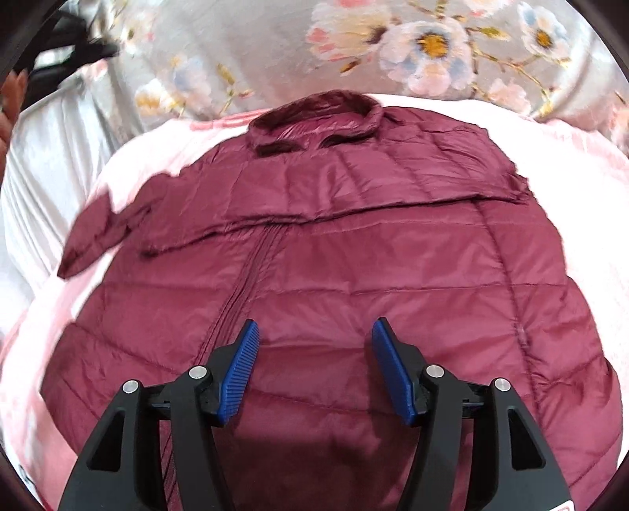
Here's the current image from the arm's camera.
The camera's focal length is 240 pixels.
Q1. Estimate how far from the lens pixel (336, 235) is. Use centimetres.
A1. ~17.5 cm

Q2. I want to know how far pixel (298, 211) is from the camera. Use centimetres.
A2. ~20.5 cm

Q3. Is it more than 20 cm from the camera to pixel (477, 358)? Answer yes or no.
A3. no

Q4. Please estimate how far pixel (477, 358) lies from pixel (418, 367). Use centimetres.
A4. ~4.2 cm

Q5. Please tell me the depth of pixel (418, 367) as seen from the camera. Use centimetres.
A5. ~7.7 cm

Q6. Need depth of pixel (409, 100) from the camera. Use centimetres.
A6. ~40.8 cm

